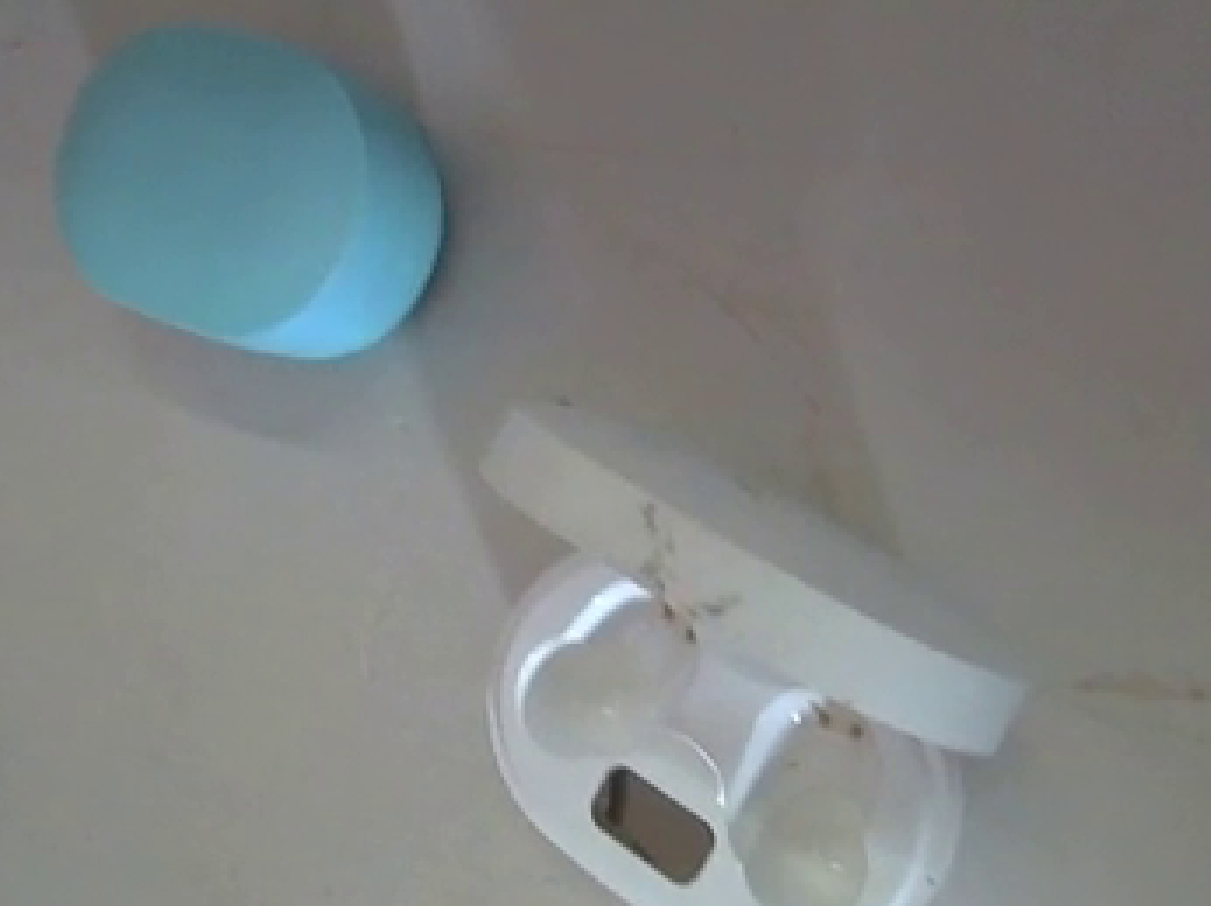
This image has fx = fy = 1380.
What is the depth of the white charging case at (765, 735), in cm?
16.3
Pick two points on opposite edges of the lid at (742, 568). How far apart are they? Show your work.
Real span ≈ 5.6 cm
Opposite edges: (491, 449), (1019, 700)
Span in pixels = √((1019 − 491)² + (700 − 449)²) = 585 px
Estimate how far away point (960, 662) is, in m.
0.120
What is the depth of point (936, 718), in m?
0.119
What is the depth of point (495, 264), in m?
0.192
